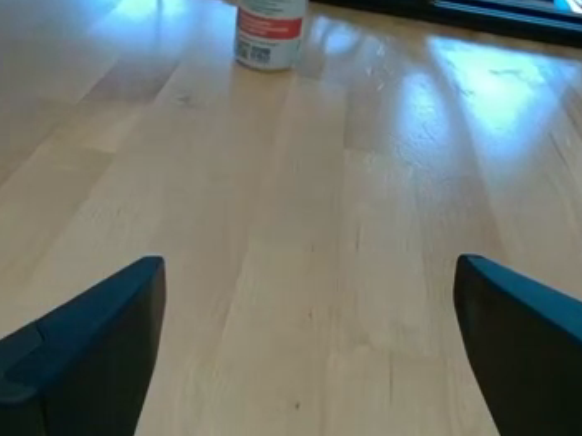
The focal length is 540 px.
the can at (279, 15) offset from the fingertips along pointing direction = 0.35 m.
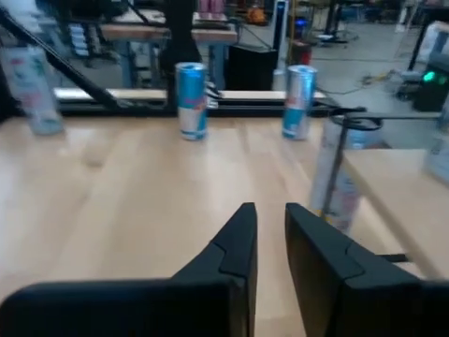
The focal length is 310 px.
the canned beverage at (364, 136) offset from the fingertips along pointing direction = 0.18 m.
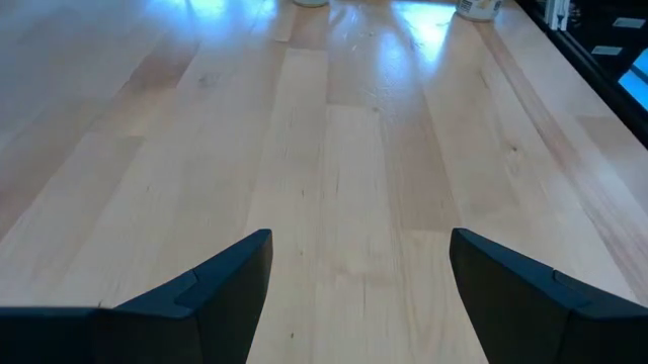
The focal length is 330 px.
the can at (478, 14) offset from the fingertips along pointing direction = 0.39 m.
